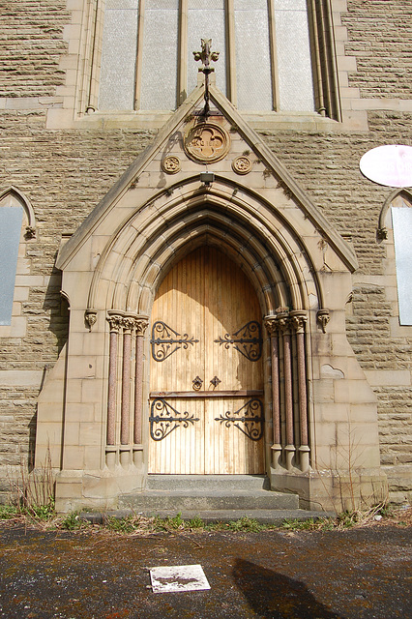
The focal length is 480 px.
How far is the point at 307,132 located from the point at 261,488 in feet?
18.9

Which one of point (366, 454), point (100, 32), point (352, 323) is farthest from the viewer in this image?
point (100, 32)

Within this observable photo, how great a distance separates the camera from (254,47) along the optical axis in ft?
29.5

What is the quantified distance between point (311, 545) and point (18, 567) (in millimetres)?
2822

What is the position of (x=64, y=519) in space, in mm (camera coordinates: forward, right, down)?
(5707, -1687, 2504)

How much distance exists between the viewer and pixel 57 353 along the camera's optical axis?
7.18m

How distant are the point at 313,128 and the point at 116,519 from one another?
6.75 meters

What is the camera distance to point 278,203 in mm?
6805

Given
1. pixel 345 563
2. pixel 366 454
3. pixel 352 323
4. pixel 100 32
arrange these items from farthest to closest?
pixel 100 32, pixel 352 323, pixel 366 454, pixel 345 563

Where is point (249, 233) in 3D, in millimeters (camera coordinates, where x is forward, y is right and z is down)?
(7070, 635, -1120)

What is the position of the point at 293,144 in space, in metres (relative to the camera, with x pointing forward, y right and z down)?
(8.09, 1.48, -2.78)

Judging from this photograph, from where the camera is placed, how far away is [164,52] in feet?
29.5

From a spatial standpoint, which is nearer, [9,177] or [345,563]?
[345,563]

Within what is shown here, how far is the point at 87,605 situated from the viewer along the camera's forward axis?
11.4 ft

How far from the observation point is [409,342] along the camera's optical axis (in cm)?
734

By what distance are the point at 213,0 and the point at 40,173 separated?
4904 mm

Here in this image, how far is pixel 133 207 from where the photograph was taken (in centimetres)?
678

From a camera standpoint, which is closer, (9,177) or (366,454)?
(366,454)

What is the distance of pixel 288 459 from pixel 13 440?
393 cm

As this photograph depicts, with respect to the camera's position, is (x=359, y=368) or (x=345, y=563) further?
(x=359, y=368)

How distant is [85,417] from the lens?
6195 millimetres

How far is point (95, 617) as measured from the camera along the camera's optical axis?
10.8 ft

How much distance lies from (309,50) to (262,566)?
8.64 meters
